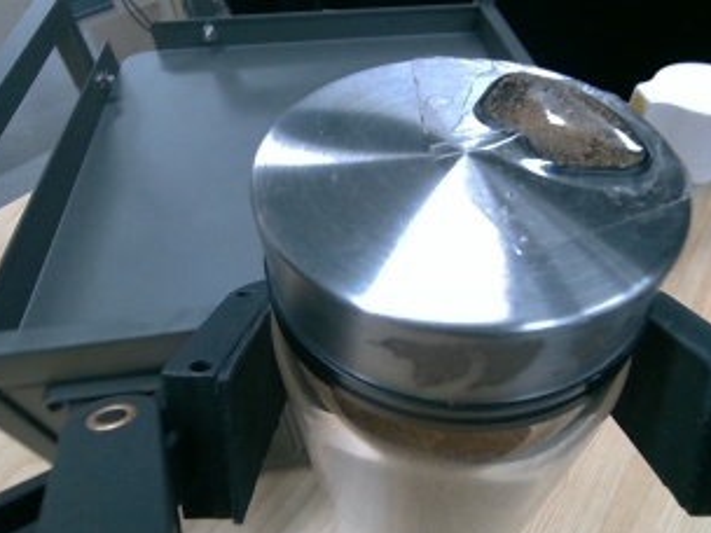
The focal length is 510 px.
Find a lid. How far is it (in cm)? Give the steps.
Position in the image: (468, 192)
Endpoints: (260, 232), (684, 232)
Size in pixels = 684 - 260 = 424 px
Physical size ≈ 4.9 cm
Depth = focal length * physical size / size in pixels = 510 * 4.9 / 424 = 5.9 cm
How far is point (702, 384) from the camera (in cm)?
6.7
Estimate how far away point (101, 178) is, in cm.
23.9
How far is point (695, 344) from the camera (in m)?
0.07
